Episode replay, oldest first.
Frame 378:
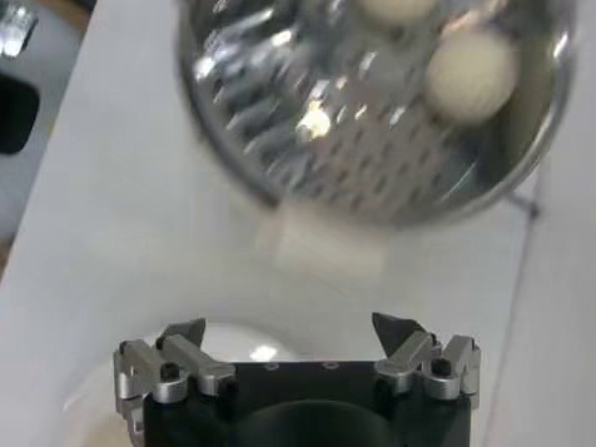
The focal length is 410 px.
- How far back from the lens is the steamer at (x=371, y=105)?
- About 14.2 inches
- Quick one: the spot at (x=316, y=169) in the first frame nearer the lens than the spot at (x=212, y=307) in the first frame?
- Yes
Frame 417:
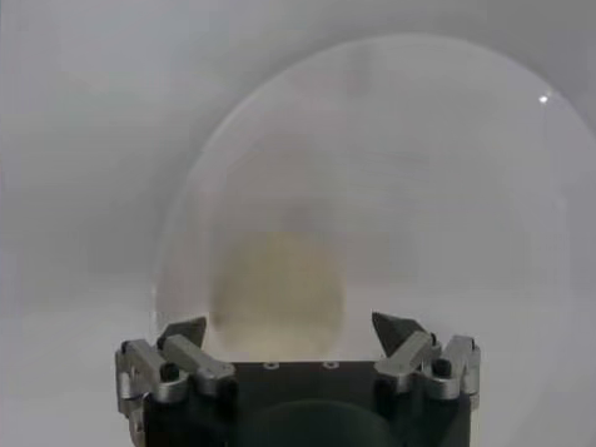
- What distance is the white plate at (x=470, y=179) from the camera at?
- About 10.9 inches
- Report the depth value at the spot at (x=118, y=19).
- About 9.1 inches
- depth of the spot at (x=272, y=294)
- About 9.8 inches
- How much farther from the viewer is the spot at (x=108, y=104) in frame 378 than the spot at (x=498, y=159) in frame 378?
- About 3.5 inches
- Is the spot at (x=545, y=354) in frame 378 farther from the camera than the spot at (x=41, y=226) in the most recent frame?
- Yes
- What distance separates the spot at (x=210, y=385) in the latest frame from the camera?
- About 5.7 inches
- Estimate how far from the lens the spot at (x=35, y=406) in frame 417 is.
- About 9.0 inches
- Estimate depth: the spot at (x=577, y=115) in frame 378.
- About 22.6 inches
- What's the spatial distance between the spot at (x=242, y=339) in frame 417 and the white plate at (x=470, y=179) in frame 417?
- About 7.0 inches
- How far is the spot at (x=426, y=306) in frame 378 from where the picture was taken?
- About 20.4 inches
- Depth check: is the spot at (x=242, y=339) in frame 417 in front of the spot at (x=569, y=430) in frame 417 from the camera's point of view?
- Yes
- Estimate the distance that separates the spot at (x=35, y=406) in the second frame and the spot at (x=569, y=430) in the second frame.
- About 14.2 inches
